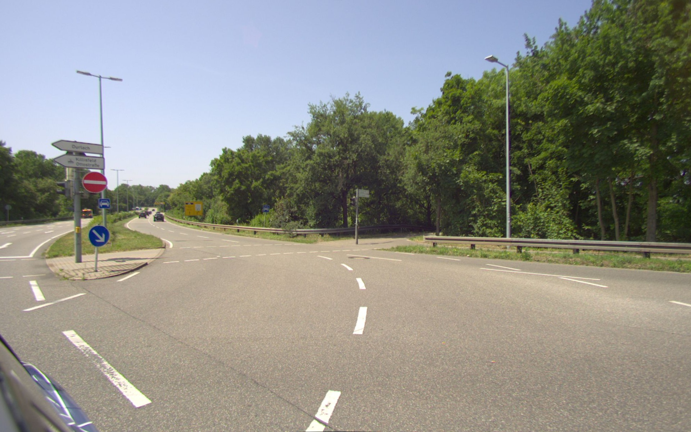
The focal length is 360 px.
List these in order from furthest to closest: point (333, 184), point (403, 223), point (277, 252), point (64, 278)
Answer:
point (403, 223), point (333, 184), point (277, 252), point (64, 278)

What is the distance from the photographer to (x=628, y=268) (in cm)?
1123

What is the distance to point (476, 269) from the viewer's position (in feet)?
35.7

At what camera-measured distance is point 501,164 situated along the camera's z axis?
89.8 feet

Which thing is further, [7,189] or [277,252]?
[7,189]

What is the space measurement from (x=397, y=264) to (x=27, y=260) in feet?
48.1

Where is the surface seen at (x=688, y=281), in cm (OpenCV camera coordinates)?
(826, 153, 851)

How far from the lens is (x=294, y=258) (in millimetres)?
14334

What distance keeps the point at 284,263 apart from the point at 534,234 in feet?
41.5

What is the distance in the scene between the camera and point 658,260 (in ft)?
36.8

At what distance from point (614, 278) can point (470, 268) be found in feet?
11.7

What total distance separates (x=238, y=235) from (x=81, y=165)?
21.2m

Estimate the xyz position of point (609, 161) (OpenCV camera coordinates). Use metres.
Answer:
(10.21, -1.98, 13.64)

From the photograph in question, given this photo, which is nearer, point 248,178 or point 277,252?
point 277,252

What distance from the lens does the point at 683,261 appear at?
1078cm

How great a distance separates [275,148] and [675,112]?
61861mm

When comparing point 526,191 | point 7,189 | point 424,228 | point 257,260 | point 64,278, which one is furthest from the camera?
point 7,189

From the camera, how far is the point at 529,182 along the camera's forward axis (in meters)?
26.7

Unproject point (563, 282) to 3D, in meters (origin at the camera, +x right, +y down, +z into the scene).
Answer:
(5.23, 1.53, 8.39)

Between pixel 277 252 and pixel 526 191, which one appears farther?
pixel 526 191

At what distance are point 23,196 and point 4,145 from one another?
33.4 ft

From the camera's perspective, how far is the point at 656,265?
35.4ft

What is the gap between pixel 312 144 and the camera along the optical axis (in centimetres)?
2725
